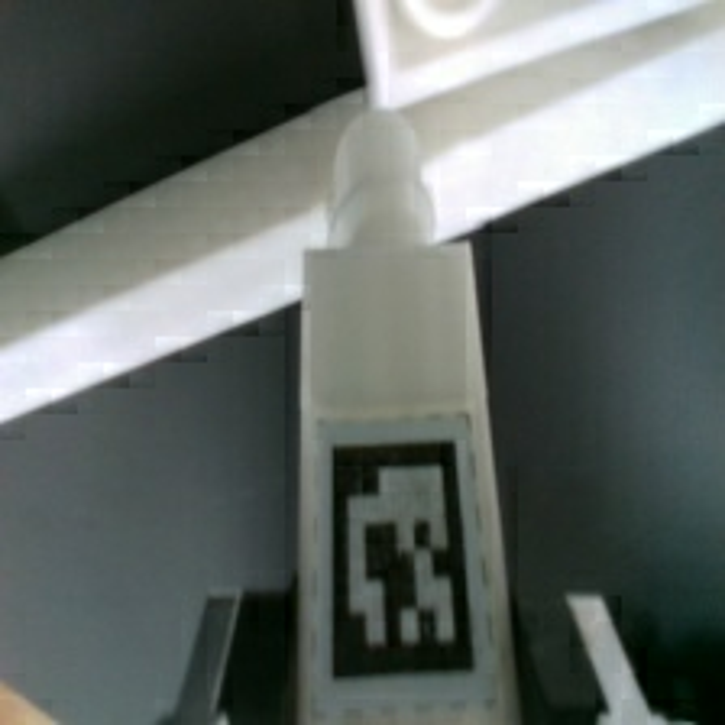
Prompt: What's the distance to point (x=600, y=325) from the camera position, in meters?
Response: ~0.241 m

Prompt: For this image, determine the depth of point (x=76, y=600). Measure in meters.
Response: ~0.335 m

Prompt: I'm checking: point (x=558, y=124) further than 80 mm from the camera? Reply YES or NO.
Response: YES

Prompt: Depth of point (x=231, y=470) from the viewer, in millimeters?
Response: ~280 mm

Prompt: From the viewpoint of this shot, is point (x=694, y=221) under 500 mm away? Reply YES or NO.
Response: YES

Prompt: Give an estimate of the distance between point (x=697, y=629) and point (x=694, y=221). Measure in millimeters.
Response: ~296 mm

